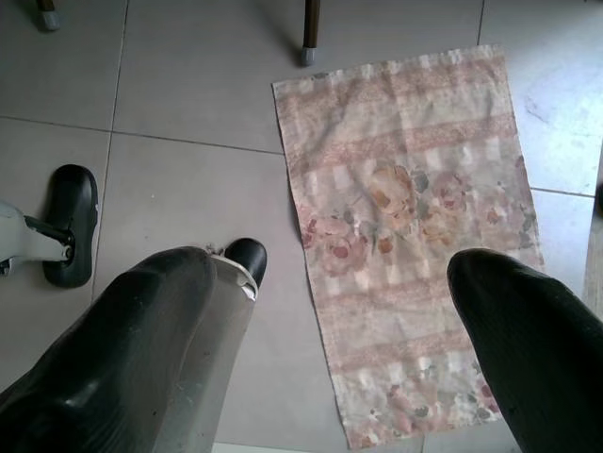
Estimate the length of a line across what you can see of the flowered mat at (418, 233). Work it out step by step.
Actual size ~ 63.1 cm
Edges: (384, 62), (458, 427)
Apparent size = sqrt((458 - 384)**2 + (427 - 62)**2) = 372 px
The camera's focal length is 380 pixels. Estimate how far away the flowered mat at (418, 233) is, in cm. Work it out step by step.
Distance from the camera = focal length * actual size / apparent size = 380 * 63.1 / 372 = 64.5 cm
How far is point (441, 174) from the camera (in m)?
0.64
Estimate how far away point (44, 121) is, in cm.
61.9
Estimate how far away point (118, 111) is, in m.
0.62
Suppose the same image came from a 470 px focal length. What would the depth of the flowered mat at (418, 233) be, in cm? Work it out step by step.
Distance from the camera = focal length * actual size / apparent size = 470 * 63.1 / 372 = 79.7 cm
